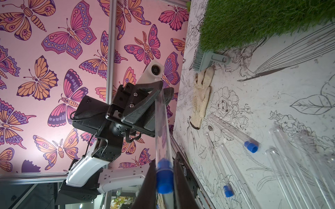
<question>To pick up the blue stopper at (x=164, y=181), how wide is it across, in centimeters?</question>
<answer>1.1</answer>
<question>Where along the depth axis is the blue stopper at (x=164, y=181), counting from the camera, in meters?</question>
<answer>0.076</answer>
